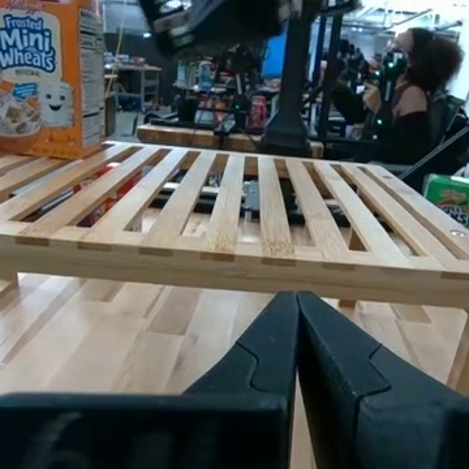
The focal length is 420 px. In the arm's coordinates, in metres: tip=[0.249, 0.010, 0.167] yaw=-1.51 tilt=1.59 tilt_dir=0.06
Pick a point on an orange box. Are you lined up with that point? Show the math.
Orange box: at (39, 38)
Going straight down, the gripper lands: below the picture
Gap right in the picture ≈ -0.171 m
Gap up in the picture ≈ 0.221 m
Picture right, in the arm's axes = (cos(yaw), sin(yaw)) = (cos(-1.51), sin(-1.51)) = (0.061, -0.998)
Picture up, in the arm's axes = (-sin(yaw), cos(yaw)) = (0.998, 0.061)
Move = gap right × picture right + gap up × picture up = -0.171 × (0.061, -0.998) + 0.221 × (0.998, 0.061) = (0.210, 0.184) m
Target = tip + move = (0.249, 0.010) + (0.210, 0.184) = (0.459, 0.194) m
Length of the move = √(0.210² + 0.184²) = 0.279 m
Lined up (within 0.02 m)? 0.279 ≥ 0.02, so no
